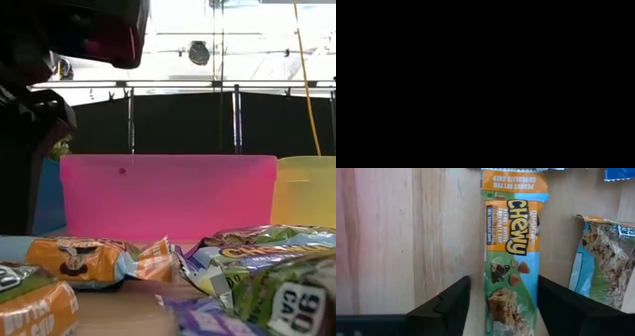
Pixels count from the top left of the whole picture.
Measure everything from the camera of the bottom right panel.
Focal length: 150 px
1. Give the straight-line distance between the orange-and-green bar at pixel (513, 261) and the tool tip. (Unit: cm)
3.7
